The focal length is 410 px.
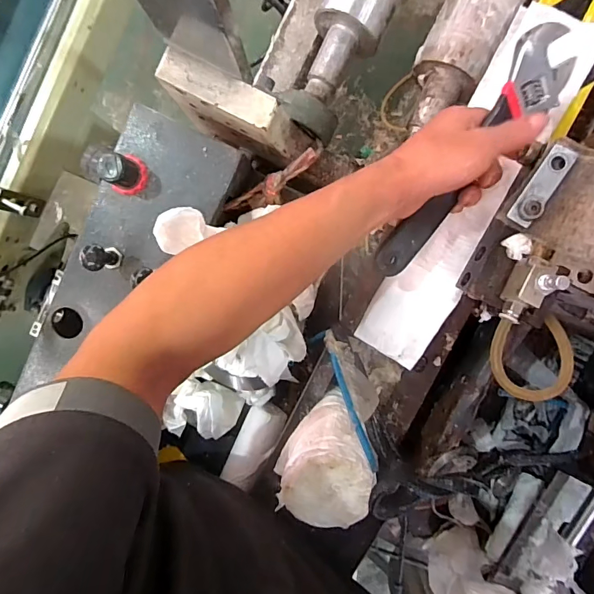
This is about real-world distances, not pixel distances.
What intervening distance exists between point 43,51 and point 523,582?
2.867 ft

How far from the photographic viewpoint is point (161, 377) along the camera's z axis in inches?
10.17

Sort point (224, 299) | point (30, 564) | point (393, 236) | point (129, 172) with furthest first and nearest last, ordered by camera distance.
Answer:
point (129, 172), point (393, 236), point (224, 299), point (30, 564)

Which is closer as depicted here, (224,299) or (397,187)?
(224,299)

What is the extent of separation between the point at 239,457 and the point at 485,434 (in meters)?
0.349

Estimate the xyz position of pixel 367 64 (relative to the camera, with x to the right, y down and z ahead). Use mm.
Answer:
(209, -686, 1211)

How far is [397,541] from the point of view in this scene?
0.623m

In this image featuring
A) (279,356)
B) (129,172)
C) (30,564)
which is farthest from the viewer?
(279,356)

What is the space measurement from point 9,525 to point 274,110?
347mm

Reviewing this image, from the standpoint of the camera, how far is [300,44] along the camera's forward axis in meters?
0.469

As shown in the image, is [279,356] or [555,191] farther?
[279,356]

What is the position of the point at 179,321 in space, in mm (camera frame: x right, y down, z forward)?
(-73, 15, 255)

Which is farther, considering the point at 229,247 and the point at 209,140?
the point at 209,140

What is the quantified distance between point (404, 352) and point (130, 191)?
0.303m

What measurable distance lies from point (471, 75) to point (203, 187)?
10.91 inches

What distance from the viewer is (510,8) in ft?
1.266

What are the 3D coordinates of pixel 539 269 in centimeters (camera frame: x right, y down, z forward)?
(18.2, -2.1, 30.8)

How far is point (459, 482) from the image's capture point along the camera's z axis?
1.300ft

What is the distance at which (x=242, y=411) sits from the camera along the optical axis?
19.31 inches

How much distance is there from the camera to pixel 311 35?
1.531 ft

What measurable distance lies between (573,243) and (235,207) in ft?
0.977

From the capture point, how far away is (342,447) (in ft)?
1.142

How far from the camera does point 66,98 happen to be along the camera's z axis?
58.8cm
